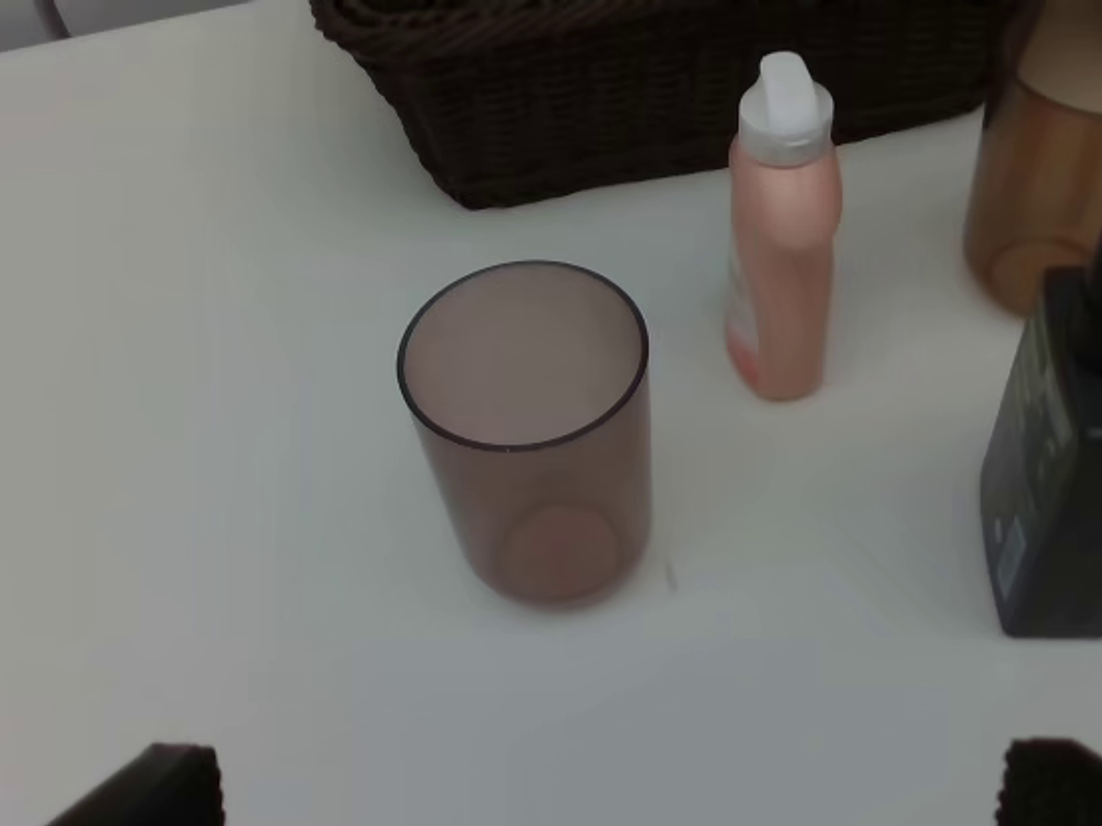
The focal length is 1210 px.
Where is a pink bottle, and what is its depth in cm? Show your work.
Position in the image: (781, 242)
Edges: (732, 225), (837, 227)
Apparent size = √((837 - 732)² + (227 - 225)²) = 105 px
True size ≈ 3.3 cm
Distance = focal length · true size / apparent size = 1210 · 3.3 / 105 = 38.0 cm
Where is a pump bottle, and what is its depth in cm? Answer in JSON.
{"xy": [1099, 467], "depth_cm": 31.0}
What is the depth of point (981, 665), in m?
0.392
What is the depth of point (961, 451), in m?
0.440
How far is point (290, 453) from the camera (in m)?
0.453
